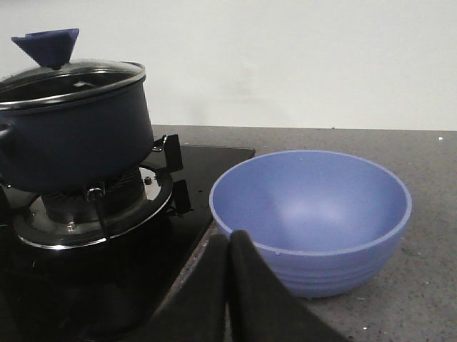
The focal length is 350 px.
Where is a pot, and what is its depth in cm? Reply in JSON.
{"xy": [75, 124], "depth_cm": 30.5}
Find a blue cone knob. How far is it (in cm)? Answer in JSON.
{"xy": [50, 48], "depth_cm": 33.0}
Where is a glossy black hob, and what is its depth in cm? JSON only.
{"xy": [98, 291], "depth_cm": 29.2}
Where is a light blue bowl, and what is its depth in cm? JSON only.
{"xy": [324, 214], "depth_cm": 33.9}
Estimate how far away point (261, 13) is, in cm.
52.8
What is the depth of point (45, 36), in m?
0.321
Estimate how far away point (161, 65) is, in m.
0.622
